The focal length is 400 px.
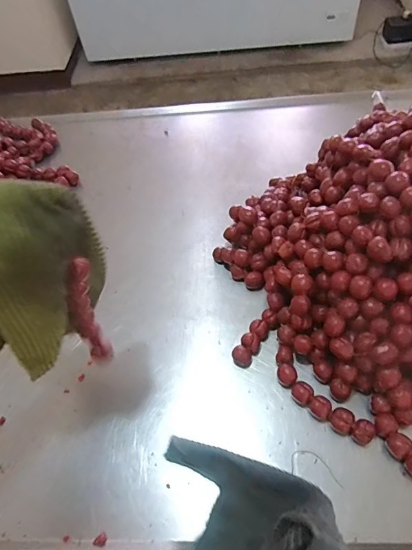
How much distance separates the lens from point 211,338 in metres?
0.748

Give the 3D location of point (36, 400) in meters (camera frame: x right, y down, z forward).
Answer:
(-0.297, 0.220, 0.701)

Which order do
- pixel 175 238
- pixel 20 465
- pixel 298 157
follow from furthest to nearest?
1. pixel 298 157
2. pixel 175 238
3. pixel 20 465

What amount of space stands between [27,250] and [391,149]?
60.6 cm

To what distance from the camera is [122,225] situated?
0.950 meters

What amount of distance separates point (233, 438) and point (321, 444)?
0.138 metres

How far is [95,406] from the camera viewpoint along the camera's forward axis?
696mm

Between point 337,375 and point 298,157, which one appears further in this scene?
point 298,157

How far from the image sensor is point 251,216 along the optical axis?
2.688ft

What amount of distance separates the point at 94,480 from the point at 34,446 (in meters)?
0.122

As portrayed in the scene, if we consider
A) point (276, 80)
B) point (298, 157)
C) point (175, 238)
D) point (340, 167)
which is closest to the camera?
point (340, 167)

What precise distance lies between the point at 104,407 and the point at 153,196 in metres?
0.508

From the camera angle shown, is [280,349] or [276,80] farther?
[276,80]

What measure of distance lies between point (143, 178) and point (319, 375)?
0.638 metres

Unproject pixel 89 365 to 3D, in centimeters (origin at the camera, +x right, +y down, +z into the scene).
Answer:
(-21.4, 16.7, 73.7)

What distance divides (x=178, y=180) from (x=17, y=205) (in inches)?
23.69

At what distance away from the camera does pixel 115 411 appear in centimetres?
68.8

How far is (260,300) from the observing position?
783 mm

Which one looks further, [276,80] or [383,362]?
[276,80]

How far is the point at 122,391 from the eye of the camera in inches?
27.83

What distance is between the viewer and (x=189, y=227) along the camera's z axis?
896 mm

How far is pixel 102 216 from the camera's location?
0.960m

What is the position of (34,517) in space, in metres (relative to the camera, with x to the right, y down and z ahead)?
(-0.261, 0.368, 0.608)
